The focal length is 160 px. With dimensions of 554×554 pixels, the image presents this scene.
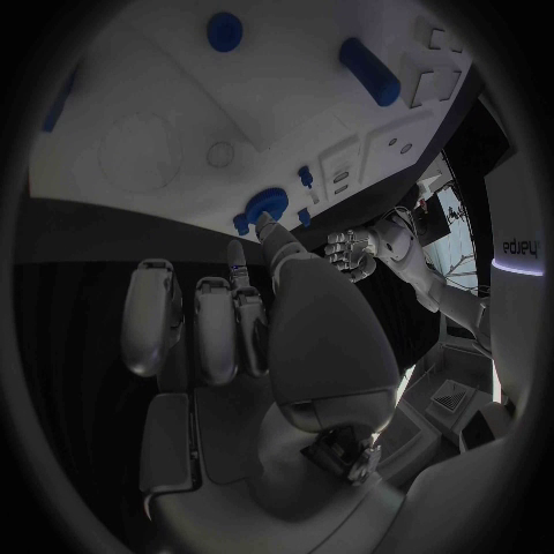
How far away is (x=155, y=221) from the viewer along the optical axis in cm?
15.1

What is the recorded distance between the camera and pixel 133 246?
0.161 meters

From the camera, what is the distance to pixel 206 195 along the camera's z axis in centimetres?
15.8

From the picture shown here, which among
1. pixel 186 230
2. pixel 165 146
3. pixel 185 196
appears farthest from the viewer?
pixel 186 230

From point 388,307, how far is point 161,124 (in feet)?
4.819

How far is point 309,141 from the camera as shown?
0.450ft

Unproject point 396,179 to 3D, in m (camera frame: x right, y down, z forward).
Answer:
(0.323, -0.201, 0.299)

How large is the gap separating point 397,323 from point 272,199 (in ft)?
4.712

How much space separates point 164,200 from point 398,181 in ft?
1.697

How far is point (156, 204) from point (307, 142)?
0.166m

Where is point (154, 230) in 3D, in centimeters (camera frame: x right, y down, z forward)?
(-15.1, -4.7, 16.2)

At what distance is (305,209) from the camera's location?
288 millimetres

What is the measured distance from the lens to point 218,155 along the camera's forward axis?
119 millimetres

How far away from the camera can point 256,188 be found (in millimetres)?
187

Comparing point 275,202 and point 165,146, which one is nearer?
point 165,146

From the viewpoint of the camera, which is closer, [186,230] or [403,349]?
[186,230]

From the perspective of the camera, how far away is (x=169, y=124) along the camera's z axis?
0.073m
